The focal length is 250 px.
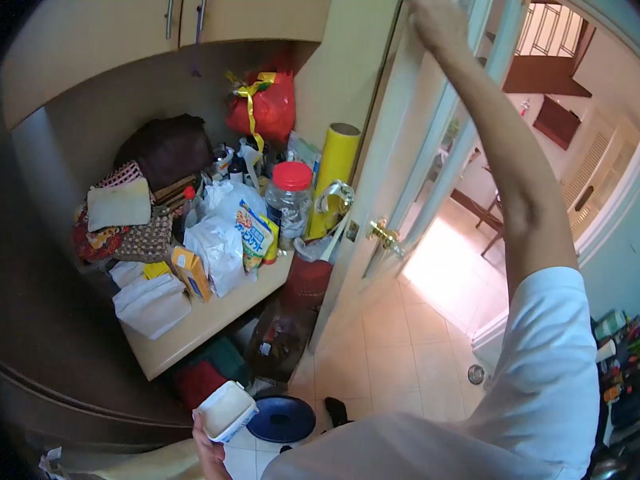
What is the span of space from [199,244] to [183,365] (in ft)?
1.648

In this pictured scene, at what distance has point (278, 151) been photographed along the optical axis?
846 mm

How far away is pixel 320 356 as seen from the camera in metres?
1.307

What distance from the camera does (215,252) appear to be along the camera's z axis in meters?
0.585

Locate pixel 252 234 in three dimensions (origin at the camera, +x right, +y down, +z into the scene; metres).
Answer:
(-0.190, -0.017, 0.678)

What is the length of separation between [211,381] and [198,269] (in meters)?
0.521

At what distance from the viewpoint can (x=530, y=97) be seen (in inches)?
56.01

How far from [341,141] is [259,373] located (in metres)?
1.176

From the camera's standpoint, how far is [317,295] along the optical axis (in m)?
0.818

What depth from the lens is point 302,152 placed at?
0.741 meters

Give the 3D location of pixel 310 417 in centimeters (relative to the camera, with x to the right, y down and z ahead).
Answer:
(-5.6, 80.6, 91.3)

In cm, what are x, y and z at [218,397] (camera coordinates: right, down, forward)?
(-22.7, 33.8, 42.4)

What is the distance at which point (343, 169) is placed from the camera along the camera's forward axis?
0.635 m

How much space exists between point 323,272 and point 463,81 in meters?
0.607

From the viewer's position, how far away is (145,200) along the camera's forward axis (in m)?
0.562

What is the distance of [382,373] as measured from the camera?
130.5 centimetres

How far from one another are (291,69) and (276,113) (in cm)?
15.2
